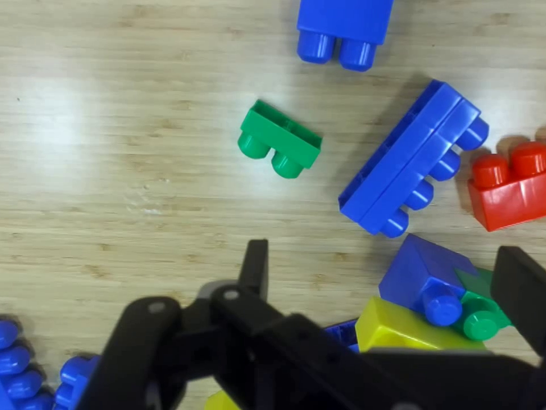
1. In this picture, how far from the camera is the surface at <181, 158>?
~37.0 centimeters
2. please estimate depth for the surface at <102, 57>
~34.6 centimeters
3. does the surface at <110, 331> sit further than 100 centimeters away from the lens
no
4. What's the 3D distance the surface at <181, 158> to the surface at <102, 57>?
~9.8 centimeters
